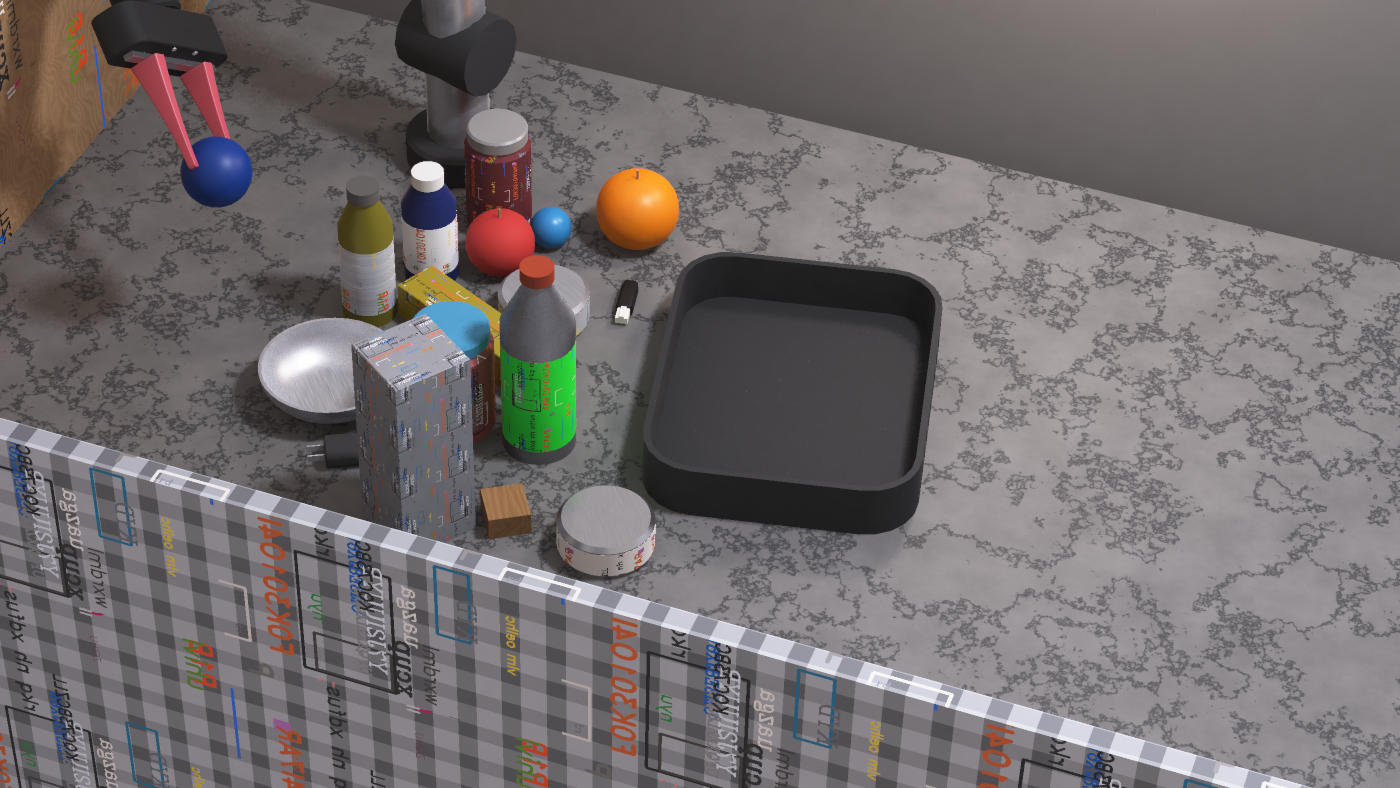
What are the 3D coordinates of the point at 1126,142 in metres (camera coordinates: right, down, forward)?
(0.424, -0.250, 3.179)

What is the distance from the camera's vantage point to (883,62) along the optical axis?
3.223 meters

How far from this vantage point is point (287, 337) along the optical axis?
2910mm

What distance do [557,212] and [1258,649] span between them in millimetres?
801

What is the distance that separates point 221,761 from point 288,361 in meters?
0.523

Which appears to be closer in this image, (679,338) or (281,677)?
(281,677)

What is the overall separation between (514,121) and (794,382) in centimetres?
37.2

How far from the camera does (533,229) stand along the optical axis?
119.91 inches

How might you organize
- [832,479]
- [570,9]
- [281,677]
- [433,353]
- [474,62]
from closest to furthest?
1. [281,677]
2. [433,353]
3. [832,479]
4. [474,62]
5. [570,9]

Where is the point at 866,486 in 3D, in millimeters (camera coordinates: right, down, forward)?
(143, 79, 2752)

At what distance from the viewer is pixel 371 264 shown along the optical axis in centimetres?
292.2

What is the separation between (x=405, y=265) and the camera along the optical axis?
9.893 feet

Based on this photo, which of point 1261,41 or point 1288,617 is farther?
point 1261,41

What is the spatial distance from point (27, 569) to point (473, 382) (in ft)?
1.668

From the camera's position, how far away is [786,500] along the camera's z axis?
108.96 inches

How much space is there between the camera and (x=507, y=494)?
2.776 meters

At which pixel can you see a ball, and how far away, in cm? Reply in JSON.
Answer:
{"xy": [551, 227], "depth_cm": 303.8}

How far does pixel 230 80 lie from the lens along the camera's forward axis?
3255 mm
